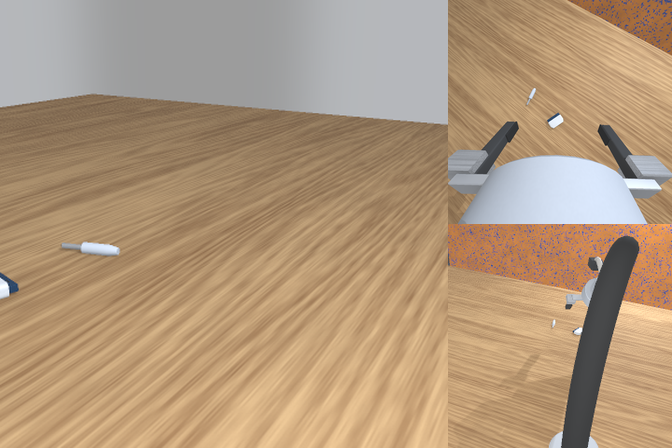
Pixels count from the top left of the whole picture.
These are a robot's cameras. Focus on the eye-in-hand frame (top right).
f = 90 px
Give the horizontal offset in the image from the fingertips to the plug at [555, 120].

left: 0.009 m

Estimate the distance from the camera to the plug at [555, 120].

about 0.195 m

